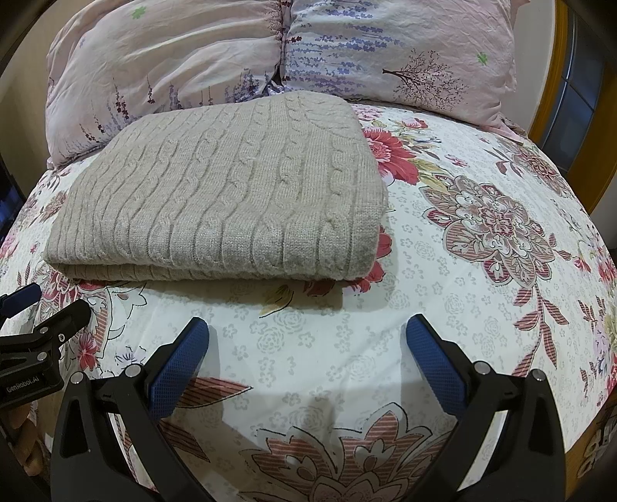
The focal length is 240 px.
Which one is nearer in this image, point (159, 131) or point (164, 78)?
point (159, 131)

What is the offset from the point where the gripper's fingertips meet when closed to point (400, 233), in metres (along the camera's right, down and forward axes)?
(0.059, -0.048, 0.016)

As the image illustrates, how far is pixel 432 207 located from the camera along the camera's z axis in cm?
16.3

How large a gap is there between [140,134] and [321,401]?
9.09 inches

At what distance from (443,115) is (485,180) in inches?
7.69

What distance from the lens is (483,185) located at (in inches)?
7.44

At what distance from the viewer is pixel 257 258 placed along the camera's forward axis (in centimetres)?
8.9

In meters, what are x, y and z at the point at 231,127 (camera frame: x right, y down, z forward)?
(-0.055, -0.089, 0.149)

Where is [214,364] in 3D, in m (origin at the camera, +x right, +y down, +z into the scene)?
(-0.044, 0.053, 0.097)

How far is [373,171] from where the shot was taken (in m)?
0.107

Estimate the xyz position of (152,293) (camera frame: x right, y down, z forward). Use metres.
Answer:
(-0.093, 0.025, 0.119)

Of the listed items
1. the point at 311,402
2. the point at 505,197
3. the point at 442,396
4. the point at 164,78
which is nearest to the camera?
the point at 442,396

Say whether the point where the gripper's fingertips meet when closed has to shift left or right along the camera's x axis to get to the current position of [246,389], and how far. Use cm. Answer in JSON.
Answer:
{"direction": "left", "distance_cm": 2.9}

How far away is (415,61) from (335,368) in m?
0.379

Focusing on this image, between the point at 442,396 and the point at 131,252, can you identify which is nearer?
the point at 442,396

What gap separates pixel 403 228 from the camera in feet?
0.487

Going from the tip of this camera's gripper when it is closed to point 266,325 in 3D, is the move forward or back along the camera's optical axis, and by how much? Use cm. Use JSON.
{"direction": "back", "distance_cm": 1.9}

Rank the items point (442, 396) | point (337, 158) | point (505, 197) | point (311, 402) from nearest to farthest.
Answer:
1. point (442, 396)
2. point (311, 402)
3. point (337, 158)
4. point (505, 197)

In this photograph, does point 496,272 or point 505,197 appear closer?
point 496,272

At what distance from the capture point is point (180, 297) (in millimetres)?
118

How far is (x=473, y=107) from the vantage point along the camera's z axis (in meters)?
0.264

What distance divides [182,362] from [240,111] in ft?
0.614

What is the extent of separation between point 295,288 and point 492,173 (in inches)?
10.34

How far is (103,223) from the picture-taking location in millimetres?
94

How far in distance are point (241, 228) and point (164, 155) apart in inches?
3.71

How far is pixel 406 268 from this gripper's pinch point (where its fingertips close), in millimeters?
62

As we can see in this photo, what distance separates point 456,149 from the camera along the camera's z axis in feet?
0.762
